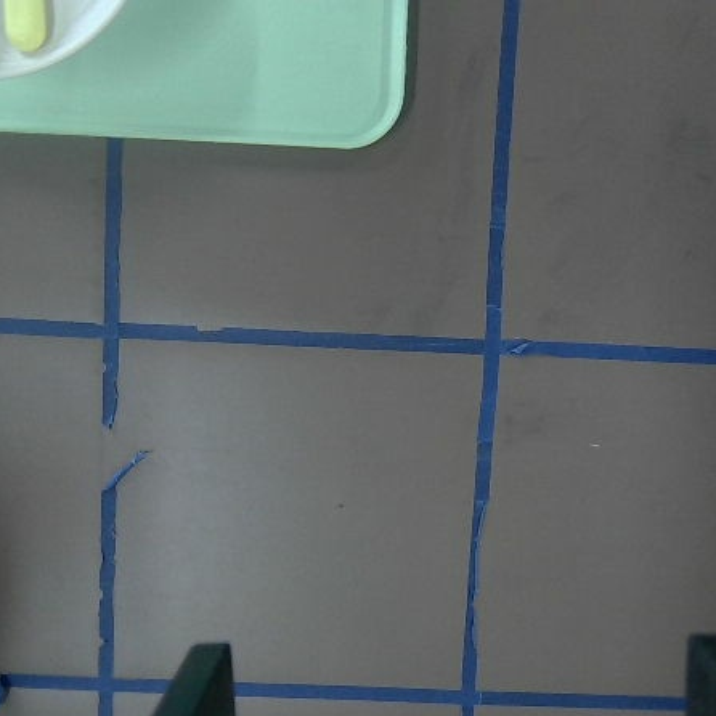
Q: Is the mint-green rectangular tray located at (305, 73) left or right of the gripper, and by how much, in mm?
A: left: 73mm
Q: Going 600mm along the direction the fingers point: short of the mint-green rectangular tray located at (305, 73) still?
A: no
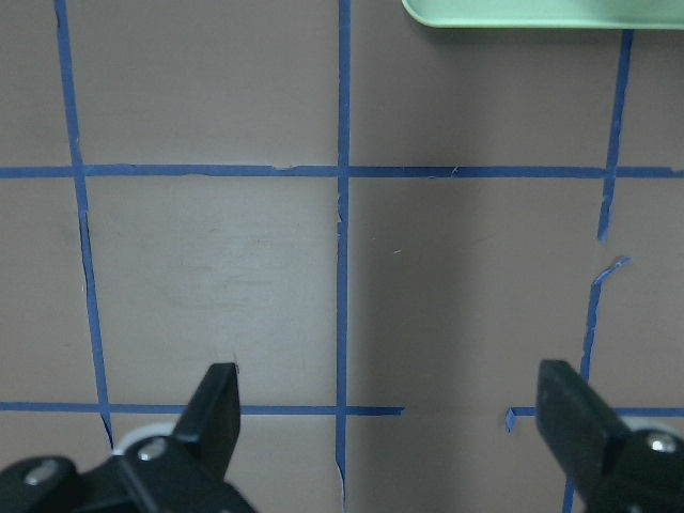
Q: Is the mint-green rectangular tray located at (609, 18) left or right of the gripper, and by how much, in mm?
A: right: 195mm
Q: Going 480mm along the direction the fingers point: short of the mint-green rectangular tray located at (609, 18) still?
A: no
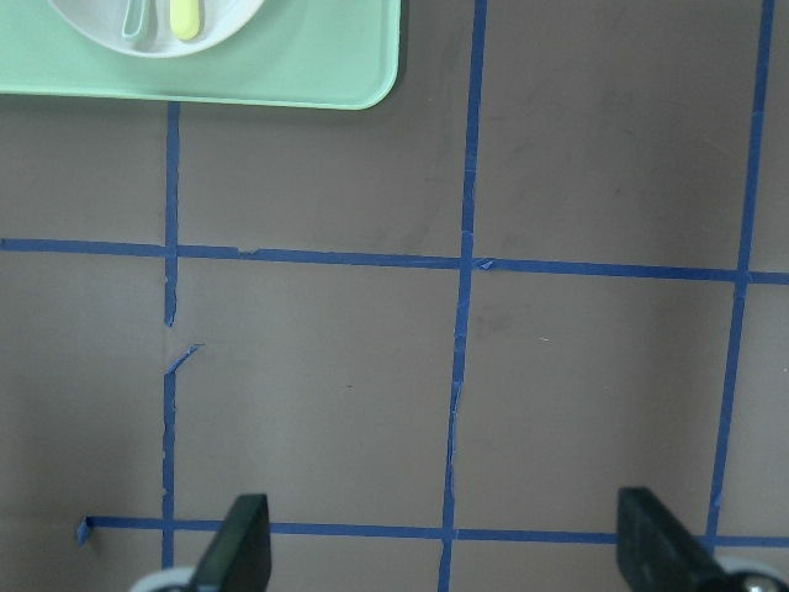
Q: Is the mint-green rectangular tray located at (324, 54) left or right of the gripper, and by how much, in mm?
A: left: 72mm
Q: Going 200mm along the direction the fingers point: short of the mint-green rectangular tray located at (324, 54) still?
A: yes
